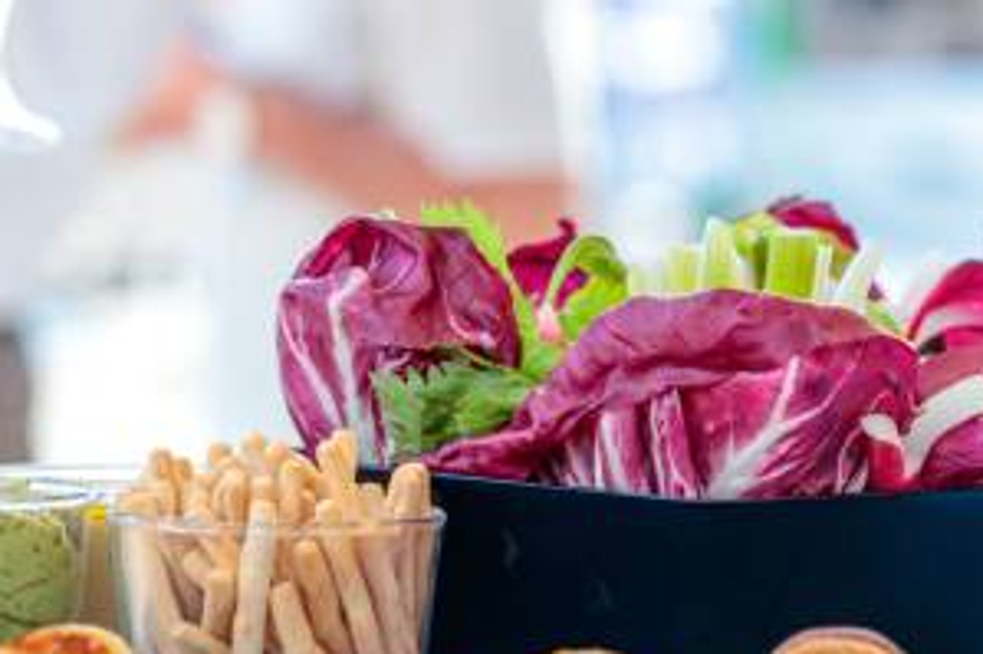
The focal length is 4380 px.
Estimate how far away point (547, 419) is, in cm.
133.1
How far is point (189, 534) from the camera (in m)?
1.249
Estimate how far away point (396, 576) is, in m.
1.258
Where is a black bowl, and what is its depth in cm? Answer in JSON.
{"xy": [774, 576], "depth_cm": 131.0}
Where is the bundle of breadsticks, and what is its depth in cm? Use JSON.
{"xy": [277, 560], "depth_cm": 124.6}
